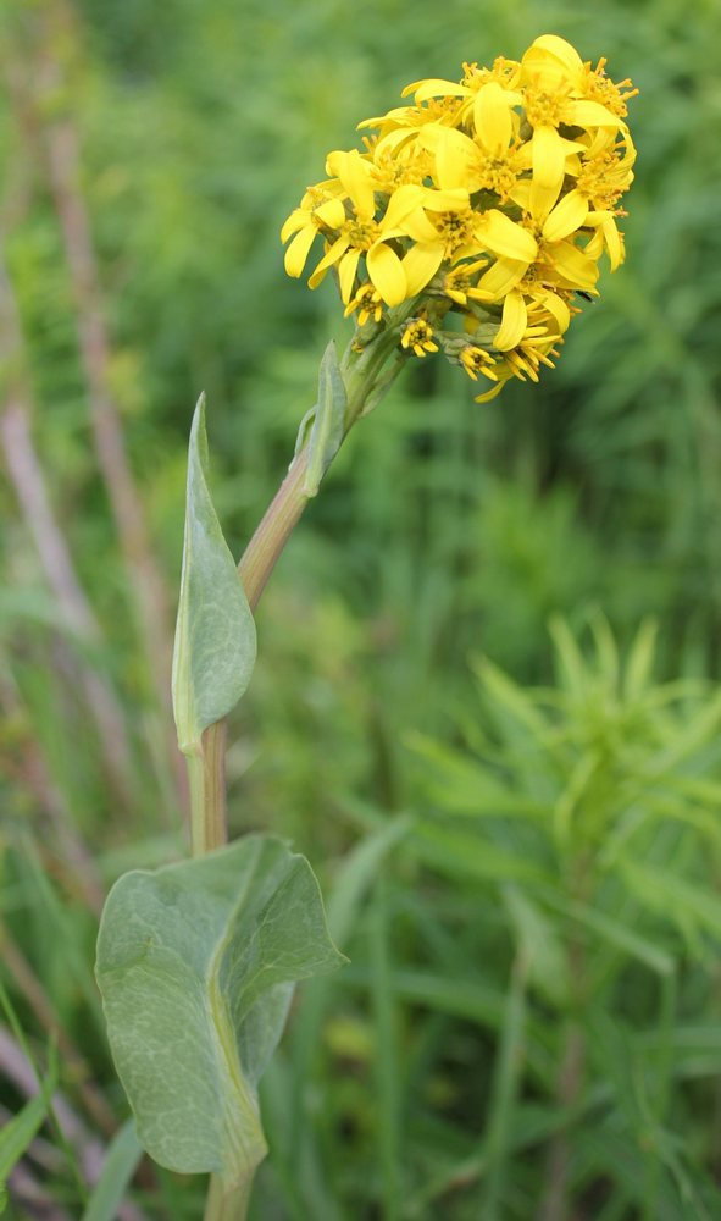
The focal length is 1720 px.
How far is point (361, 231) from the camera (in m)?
0.294
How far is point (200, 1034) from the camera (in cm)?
31.0
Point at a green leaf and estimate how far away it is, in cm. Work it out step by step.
Position in the image: (208, 611)
Edge pixels: (198, 752), (203, 396)
Size in pixels = sqrt((203 - 198)**2 + (752 - 396)**2) = 356 px
Physical size ~ 6.0 cm
Distance = focal length * physical size / size in pixels = 1720 * 6.0 / 356 = 29.0 cm
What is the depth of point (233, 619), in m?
0.286
